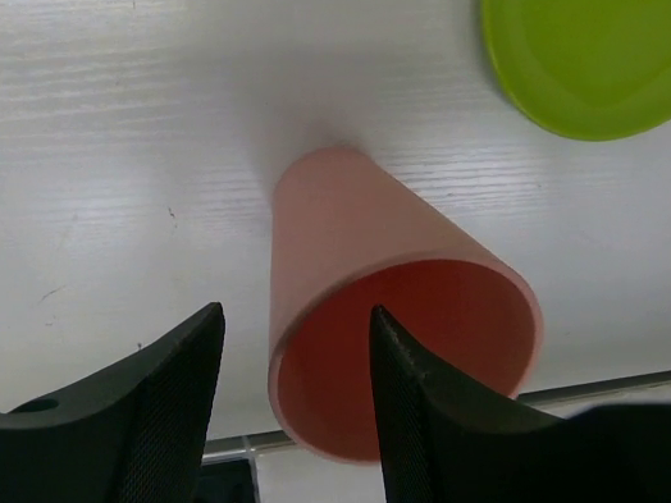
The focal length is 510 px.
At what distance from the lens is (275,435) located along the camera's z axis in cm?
33.9

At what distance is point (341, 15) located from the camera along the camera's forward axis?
0.215 metres

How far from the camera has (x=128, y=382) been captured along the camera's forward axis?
85 mm

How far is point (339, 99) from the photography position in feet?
0.764

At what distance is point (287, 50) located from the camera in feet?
0.714

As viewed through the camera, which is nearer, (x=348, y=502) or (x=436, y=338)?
(x=436, y=338)

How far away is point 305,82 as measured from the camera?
8.90 inches

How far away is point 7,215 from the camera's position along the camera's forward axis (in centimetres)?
22.8

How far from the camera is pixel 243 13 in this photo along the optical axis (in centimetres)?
20.7

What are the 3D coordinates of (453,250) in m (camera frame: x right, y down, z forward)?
(0.031, 0.000, 0.135)

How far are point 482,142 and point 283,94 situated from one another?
0.104 metres

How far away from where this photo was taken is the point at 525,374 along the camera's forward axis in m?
0.166

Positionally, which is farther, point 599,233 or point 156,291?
point 599,233

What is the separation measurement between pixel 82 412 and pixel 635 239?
32.9cm

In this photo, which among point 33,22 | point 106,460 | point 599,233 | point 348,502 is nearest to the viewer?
point 106,460

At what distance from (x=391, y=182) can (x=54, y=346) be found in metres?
0.205

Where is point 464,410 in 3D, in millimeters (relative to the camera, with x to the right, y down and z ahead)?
(19, 23, 75)

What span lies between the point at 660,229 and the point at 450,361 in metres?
0.206

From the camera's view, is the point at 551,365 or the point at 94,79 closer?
the point at 94,79

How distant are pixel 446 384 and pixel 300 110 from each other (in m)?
0.172

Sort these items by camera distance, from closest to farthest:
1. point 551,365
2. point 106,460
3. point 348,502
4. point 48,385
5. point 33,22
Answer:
point 106,460, point 33,22, point 48,385, point 551,365, point 348,502

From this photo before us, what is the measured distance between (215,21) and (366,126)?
82 millimetres

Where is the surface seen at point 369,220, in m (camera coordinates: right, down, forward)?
(0.010, -0.010, 0.158)
